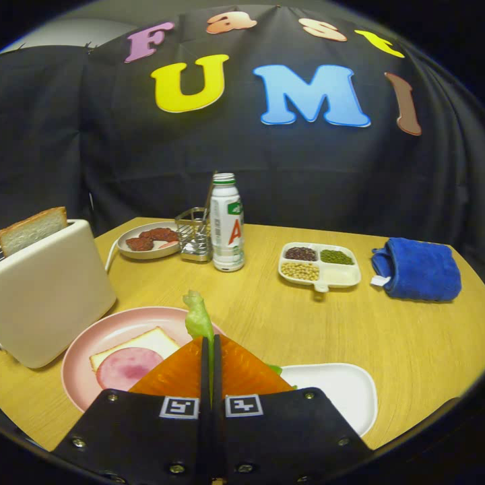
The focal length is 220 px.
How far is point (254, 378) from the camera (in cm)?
8.5
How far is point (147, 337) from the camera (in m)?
0.24
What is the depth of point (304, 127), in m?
0.51
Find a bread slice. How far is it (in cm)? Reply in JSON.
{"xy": [31, 229], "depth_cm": 20.1}
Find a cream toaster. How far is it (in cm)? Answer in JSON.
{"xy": [38, 293], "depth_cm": 19.2}
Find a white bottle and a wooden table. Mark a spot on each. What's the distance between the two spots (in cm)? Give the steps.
White bottle: at (227, 225), depth ≈ 38.1 cm
Wooden table: at (382, 323), depth ≈ 23.1 cm
Difference in the image plane ≈ 29.1 cm
Depth difference = 38.1 - 23.1 = 15.0 cm
Distance = sqrt(difference in the image plane^2 + depth difference^2) = sqrt(29.1^2 + 15.0^2) = 32.7 cm
